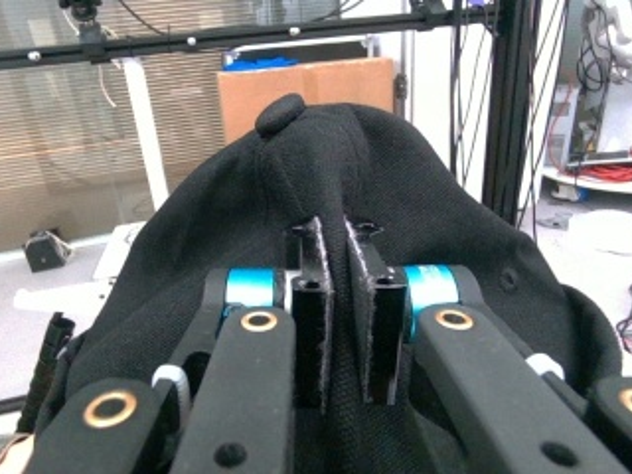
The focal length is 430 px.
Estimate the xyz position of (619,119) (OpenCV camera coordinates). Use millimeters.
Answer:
(1783, -695, 2655)

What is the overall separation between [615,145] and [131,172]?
9.332ft

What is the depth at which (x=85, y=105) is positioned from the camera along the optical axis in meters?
2.063

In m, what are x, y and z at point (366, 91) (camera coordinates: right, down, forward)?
(0.210, -0.616, 1.838)

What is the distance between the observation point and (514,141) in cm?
128.3

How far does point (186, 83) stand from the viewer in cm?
208.6

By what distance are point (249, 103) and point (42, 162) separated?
1219mm

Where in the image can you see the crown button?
(281, 113)

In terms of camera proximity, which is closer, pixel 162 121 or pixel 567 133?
pixel 162 121

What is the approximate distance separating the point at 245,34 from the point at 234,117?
68.5 cm

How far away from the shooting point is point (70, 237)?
7.538ft

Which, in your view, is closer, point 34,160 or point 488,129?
point 488,129

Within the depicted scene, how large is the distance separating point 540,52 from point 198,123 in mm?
1544

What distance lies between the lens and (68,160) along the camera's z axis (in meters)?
2.137

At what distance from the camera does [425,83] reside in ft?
5.849

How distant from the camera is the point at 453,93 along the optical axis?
1152 millimetres

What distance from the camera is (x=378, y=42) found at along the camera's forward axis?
6.305 feet

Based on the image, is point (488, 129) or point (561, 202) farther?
point (561, 202)
